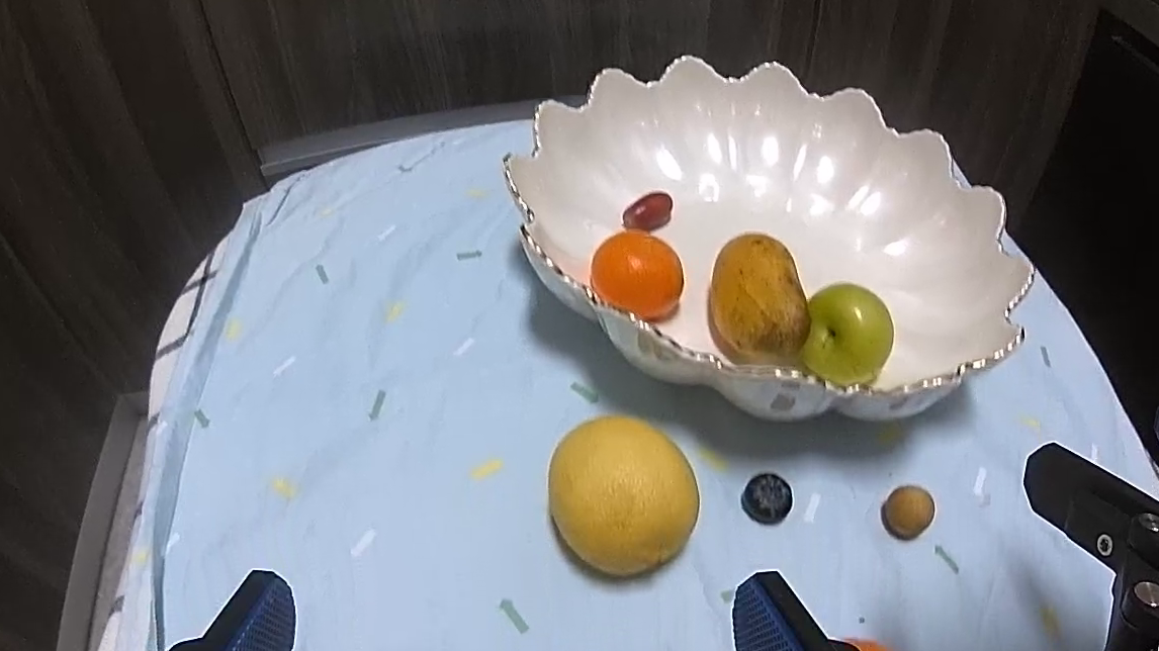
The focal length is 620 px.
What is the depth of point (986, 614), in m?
0.20
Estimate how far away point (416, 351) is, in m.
0.31
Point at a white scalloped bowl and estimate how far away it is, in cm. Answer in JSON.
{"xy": [906, 209], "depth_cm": 31.9}
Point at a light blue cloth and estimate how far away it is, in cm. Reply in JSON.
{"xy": [360, 432], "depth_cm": 28.4}
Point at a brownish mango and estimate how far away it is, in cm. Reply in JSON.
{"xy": [756, 297], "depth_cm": 25.9}
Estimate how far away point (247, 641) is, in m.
0.09
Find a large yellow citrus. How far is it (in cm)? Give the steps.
Location: (623, 494)
Endpoints: (623, 415), (623, 578)
Apparent span = 578 − 415 = 163 px
Real span ≈ 5.9 cm
Distance from the camera = focal length × real span ÷ apparent span = 620 × 5.9 ÷ 163 = 22.4 cm
